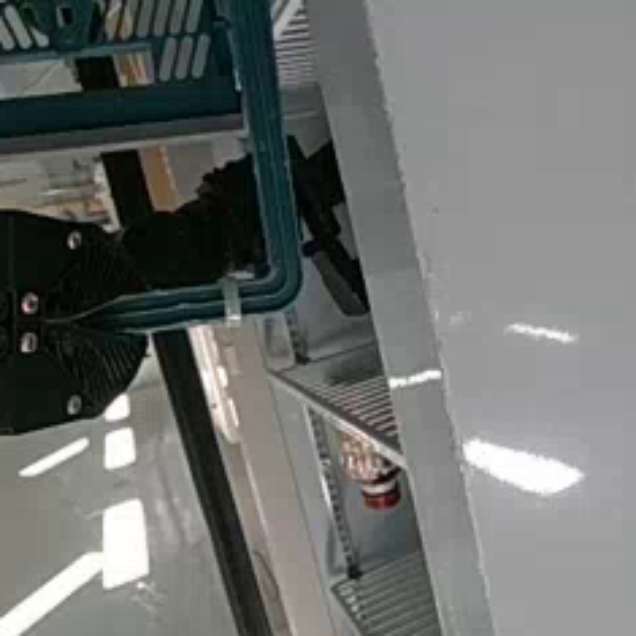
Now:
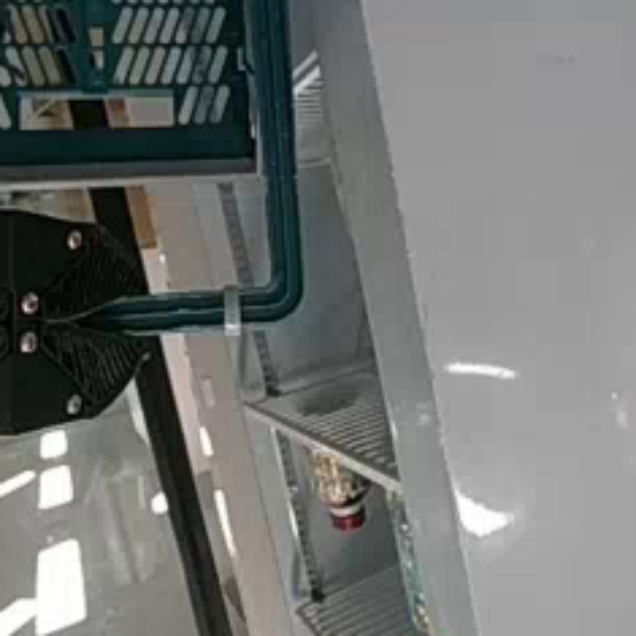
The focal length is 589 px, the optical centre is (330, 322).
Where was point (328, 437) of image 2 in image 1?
[350, 411]
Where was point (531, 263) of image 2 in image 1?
[579, 193]
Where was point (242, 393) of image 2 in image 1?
[268, 361]
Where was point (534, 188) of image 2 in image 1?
[584, 88]
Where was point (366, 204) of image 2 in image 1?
[352, 119]
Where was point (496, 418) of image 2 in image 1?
[529, 401]
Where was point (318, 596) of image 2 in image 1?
[354, 574]
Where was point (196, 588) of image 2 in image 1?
[225, 564]
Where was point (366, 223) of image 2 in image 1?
[354, 145]
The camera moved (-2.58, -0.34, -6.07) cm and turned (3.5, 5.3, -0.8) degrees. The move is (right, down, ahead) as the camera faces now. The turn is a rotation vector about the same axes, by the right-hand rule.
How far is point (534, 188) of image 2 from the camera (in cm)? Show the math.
In image 1: (584, 88)
Lens distortion: small
Without the rotation = (584, 88) rotated by (-3.5, -5.3, 0.8) degrees = (520, 139)
Shift in y = 139 - 188 = -49 px
Pixels from centre = 139 - 322 = -183 px
Depth = (focal length * move down - pixels from centre * move ahead) / shift = (589 * (-0.34) - (-183) * (-6.07)) / (-49) = (-200.26 - 1110.81) / (-49) = -1311.07 / (-49) = 26.8 cm
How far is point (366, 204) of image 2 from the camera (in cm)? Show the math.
In image 1: (352, 119)
Lens distortion: small
Without the rotation = (352, 119) rotated by (-3.5, -5.3, 0.8) degrees = (300, 158)
Shift in x = 300 - 366 = -66 px
Pixels from centre = 300 - 330 = -30 px
Depth = (focal length * move right - pixels from centre * move ahead) / shift = (589 * (-2.58) - (-30) * (-6.07)) / (-66) = (-1519.62 - 182.1) / (-66) = -1701.72 / (-66) = 25.8 cm
